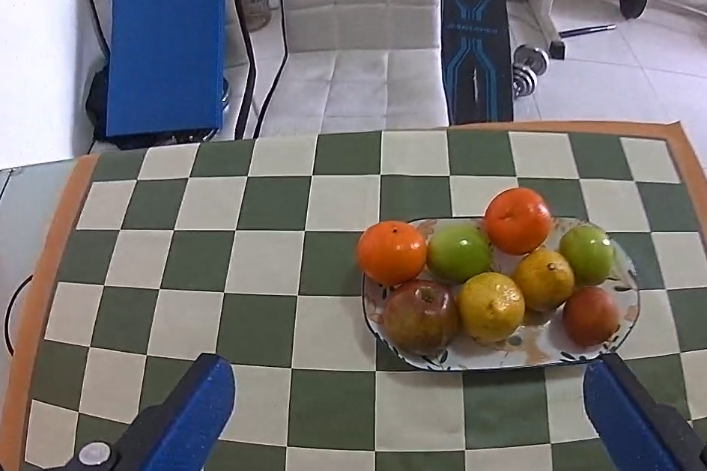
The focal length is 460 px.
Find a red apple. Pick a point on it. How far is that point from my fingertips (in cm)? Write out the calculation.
Where the fingertips would meet: at (405, 346), depth ≈ 13.1 cm
Red apple: at (421, 315), depth ≈ 37.2 cm
Forward = object depth − fingertip depth = 37.2 − 13.1 = 24.1 cm
Right of the fingertips ≈ 1.3 cm
Down from the fingertips ≈ 3.8 cm
Distance = √(forward² + right² + down²) = √(24.1² + 1.3² + 3.8²) = 24.4 cm
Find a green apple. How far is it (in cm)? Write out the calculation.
Location: (458, 254)
Opposite edges: (427, 264), (486, 238)
Size in the image = √((486 − 427)² + (264 − 238)²) = 64 px
Real size ≈ 6.0 cm
Distance from the camera = focal length × real size / size in the image = 460 × 6.0 / 64 = 43.1 cm
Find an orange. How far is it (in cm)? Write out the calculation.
Location: (393, 250)
Opposite edges: (355, 254), (426, 254)
Size in the image = 426 − 355 = 71 px
Real size ≈ 6.3 cm
Distance from the camera = focal length × real size / size in the image = 460 × 6.3 / 71 = 40.8 cm
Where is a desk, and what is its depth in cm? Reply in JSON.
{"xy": [284, 243], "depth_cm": 48.0}
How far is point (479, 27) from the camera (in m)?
1.595
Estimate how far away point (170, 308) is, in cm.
43.5
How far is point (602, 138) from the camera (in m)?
0.568
